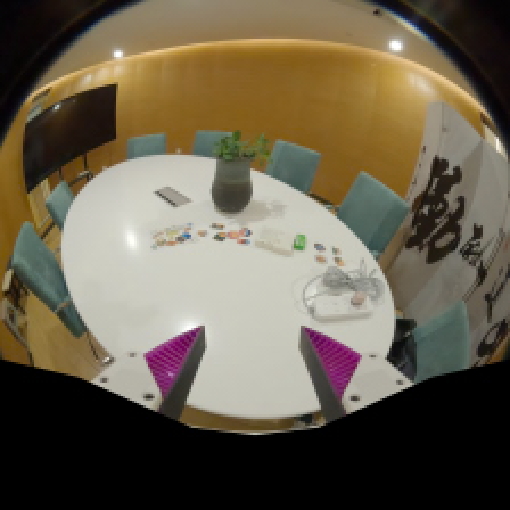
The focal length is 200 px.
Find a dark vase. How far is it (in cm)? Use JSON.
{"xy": [233, 190], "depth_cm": 85.7}
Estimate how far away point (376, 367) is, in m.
0.079
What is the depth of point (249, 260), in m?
0.746
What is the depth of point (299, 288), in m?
0.676
